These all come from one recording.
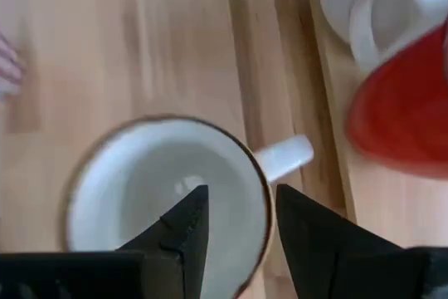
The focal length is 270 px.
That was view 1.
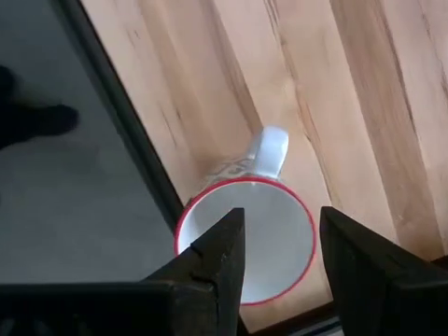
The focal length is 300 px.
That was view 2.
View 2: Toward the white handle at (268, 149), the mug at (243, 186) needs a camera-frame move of 1.4 cm right, 2.1 cm up and 0.6 cm forward.
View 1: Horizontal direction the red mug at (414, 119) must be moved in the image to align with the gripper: left.
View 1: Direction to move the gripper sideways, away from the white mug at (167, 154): right.
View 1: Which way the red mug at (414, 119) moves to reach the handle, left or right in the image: left.
